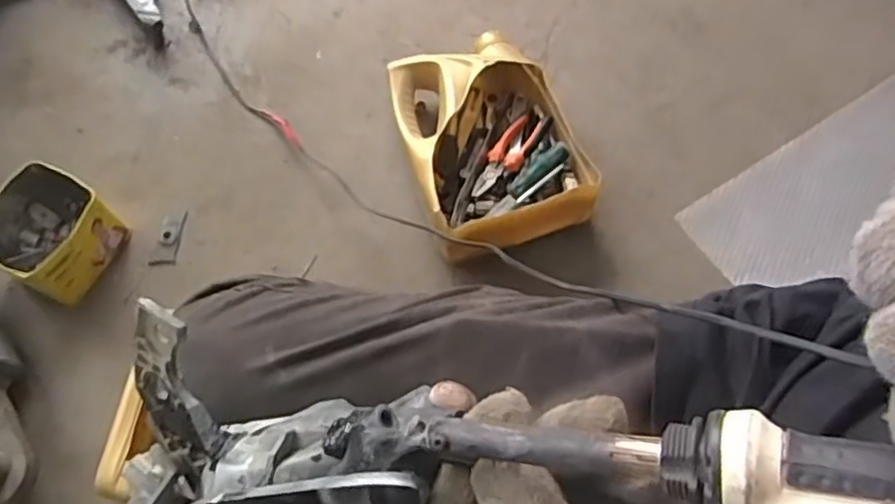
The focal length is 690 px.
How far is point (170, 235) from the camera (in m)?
0.895
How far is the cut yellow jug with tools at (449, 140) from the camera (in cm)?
89.8
